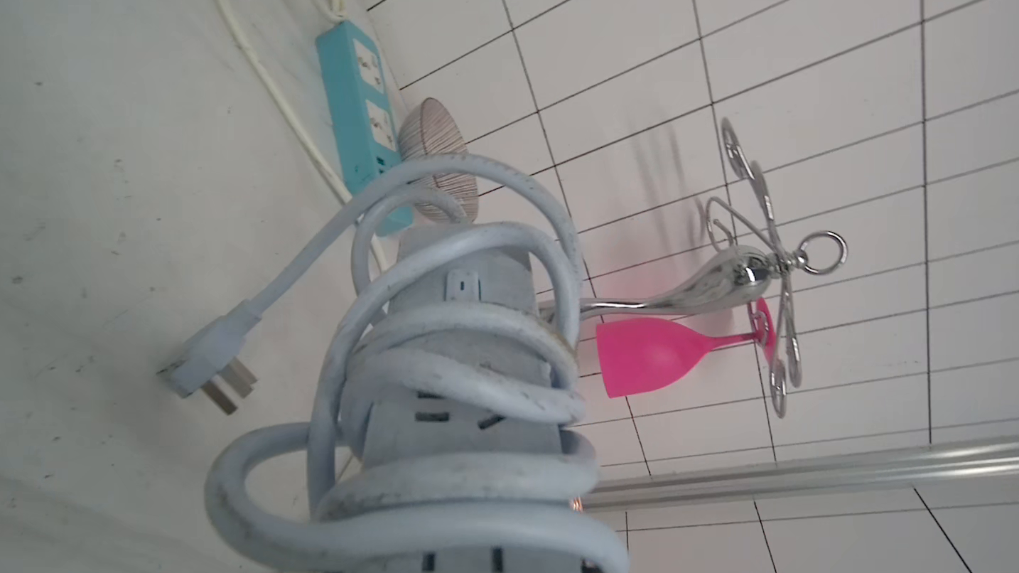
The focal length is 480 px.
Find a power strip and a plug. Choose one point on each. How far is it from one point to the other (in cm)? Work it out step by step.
Power strip: at (347, 52), depth ≈ 38.2 cm
Plug: at (205, 360), depth ≈ 23.1 cm
Difference in the image plane ≈ 22.2 cm
Depth difference = 38.2 - 23.1 = 15.1 cm
Straight-line distance = √(difference in the image plane² + depth difference²) = √(22.2² + 15.1²) = 26.8 cm
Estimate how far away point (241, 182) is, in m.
0.29
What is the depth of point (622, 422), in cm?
66.6
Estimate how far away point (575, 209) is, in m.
0.55
